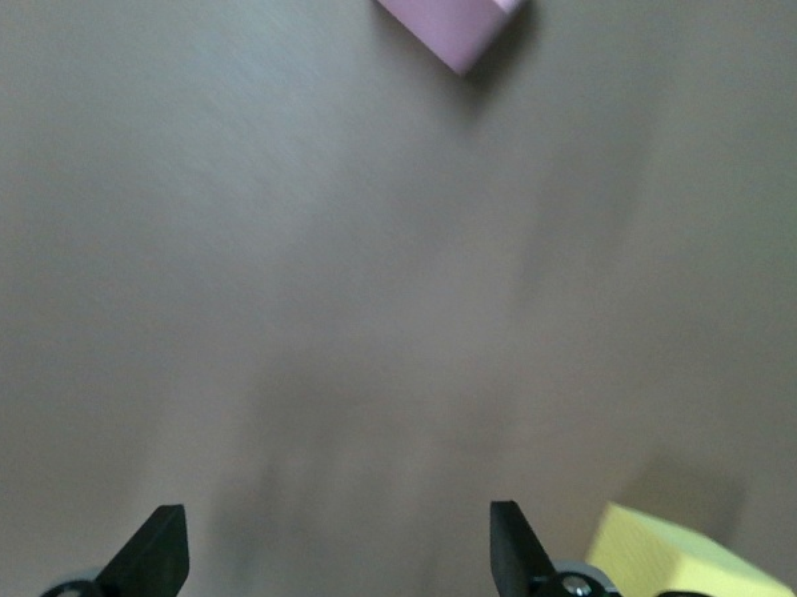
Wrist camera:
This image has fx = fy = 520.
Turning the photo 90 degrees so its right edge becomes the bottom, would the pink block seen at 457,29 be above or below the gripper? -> below
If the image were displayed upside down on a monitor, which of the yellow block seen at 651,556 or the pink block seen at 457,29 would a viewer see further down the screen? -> the pink block
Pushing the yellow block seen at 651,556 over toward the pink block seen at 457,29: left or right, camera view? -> left
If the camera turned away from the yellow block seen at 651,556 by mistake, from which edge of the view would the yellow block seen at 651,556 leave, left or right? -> right
